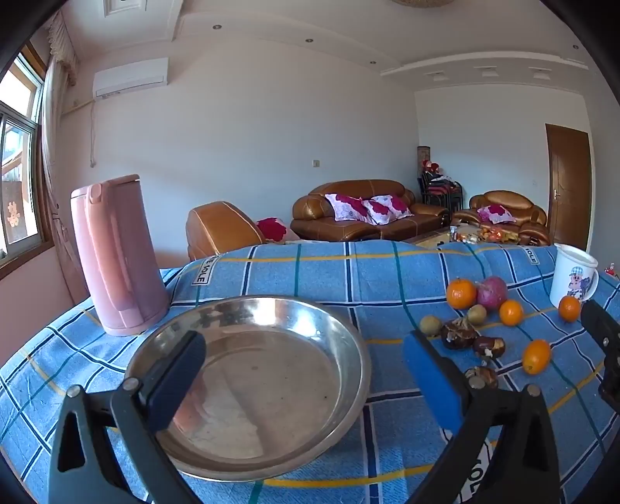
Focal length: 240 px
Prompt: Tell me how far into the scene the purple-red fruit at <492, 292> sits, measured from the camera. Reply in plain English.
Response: By my estimate, the purple-red fruit at <492, 292> is 24.4cm from the camera.

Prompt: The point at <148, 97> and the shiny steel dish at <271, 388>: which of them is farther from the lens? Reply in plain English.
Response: Of the point at <148, 97> and the shiny steel dish at <271, 388>, the one sitting further away is the point at <148, 97>.

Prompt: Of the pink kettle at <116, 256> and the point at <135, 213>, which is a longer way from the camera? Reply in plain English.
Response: Of the pink kettle at <116, 256> and the point at <135, 213>, the one farther from the camera is the point at <135, 213>.

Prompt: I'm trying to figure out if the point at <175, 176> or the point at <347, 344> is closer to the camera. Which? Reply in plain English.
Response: Comparing how far the point at <175, 176> and the point at <347, 344> are from the camera, the nearer is the point at <347, 344>.

